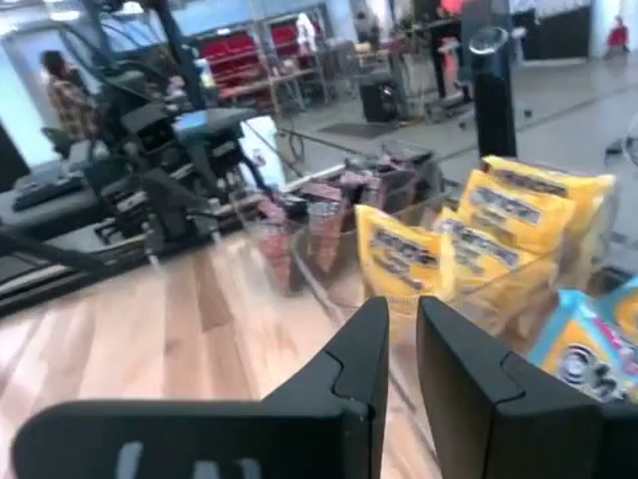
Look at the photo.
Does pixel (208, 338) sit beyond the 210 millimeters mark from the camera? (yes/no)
Yes
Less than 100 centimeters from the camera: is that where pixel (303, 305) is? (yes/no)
Yes
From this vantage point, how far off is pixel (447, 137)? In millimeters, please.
Approx. 3762 millimeters
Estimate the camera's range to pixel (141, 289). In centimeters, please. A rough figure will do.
Approx. 65 centimeters
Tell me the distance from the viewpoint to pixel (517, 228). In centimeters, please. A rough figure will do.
Approx. 35 centimeters
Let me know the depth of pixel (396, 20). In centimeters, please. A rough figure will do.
Approx. 469 centimeters
